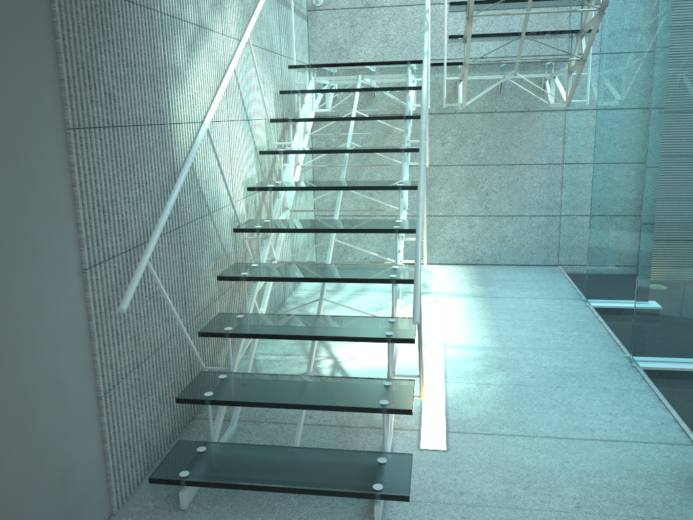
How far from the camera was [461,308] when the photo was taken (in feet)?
12.5

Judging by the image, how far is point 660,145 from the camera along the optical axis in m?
2.58

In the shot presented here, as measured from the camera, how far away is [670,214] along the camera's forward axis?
2.47 meters

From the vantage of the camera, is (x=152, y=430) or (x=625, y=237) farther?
(x=625, y=237)

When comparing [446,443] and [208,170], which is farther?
[208,170]

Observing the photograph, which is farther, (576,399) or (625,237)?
(625,237)

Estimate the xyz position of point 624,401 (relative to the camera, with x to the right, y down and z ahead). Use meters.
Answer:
(1.19, 0.69, 2.56)

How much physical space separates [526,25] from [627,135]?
2.65 feet

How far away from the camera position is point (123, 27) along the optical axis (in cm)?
196

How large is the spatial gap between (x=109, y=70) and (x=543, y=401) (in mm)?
2127

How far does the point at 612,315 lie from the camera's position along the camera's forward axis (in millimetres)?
3265

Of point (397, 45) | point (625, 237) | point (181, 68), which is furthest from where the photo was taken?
point (397, 45)

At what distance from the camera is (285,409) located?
8.42ft

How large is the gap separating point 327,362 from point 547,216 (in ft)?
8.21

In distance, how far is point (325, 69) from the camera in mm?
3805

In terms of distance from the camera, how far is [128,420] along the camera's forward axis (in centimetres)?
200

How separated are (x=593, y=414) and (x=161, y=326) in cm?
176

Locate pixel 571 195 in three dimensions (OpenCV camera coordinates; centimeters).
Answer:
(161, -31, 429)

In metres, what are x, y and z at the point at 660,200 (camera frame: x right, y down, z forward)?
(1.35, -0.16, 2.57)

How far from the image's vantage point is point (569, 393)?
265cm

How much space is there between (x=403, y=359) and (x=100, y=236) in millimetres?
1732

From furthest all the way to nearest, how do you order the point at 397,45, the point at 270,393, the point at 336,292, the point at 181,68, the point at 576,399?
1. the point at 397,45
2. the point at 336,292
3. the point at 576,399
4. the point at 181,68
5. the point at 270,393

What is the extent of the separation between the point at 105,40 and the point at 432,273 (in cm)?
326
